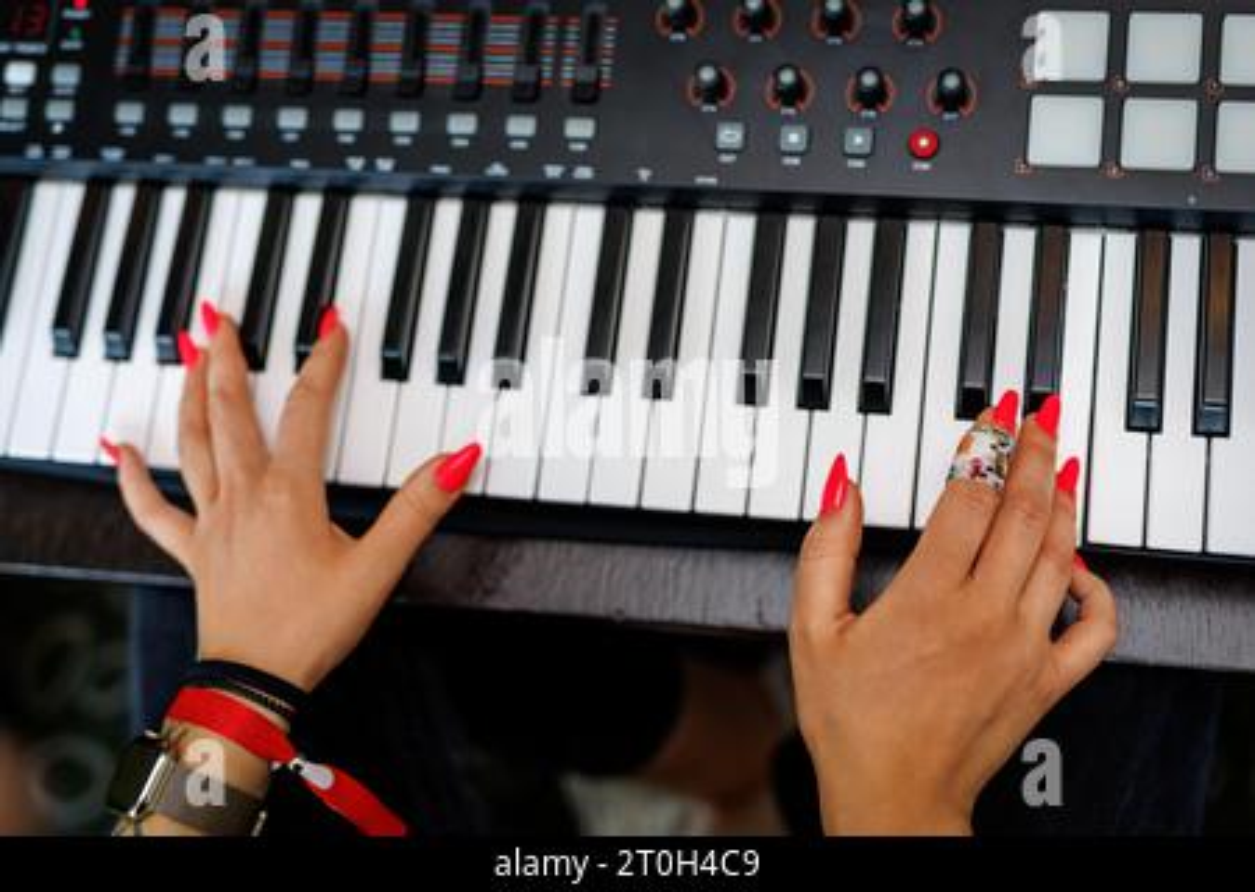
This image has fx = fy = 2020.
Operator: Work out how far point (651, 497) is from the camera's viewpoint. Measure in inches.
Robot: 33.8
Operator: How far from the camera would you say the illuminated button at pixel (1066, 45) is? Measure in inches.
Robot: 33.8
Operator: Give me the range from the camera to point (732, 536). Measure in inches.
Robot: 34.0
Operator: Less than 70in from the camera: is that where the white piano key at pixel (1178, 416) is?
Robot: Yes
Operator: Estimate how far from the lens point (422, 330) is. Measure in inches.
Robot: 35.4
